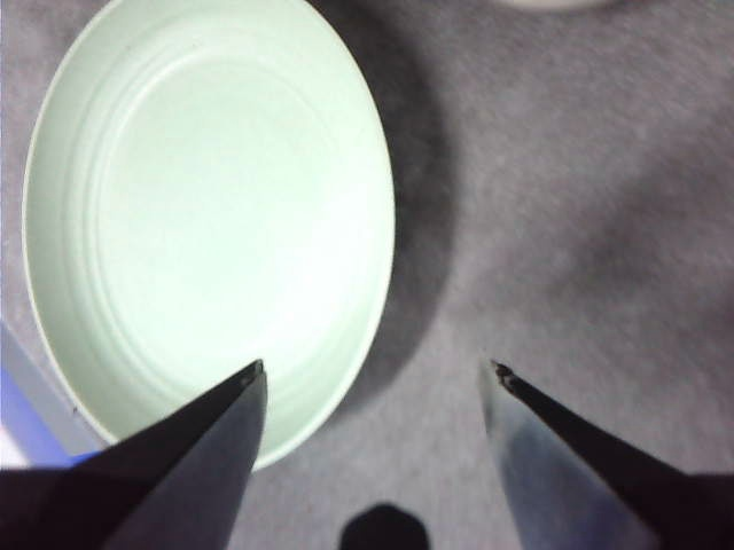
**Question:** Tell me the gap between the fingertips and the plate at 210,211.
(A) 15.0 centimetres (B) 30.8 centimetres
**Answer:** A

